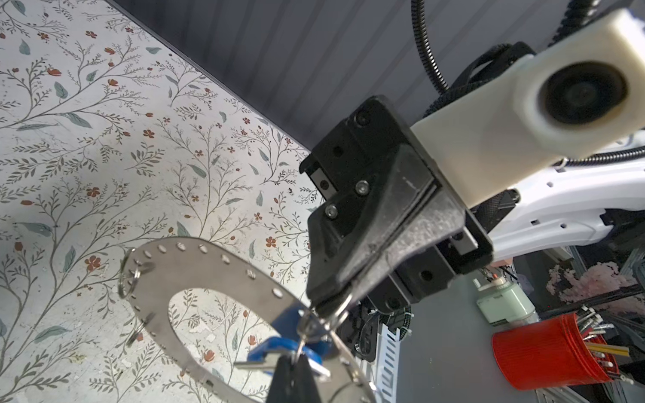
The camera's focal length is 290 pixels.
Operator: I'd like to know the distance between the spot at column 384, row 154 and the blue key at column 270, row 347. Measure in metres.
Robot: 0.098
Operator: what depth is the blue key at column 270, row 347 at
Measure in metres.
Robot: 0.104
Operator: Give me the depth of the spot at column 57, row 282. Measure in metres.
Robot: 0.271
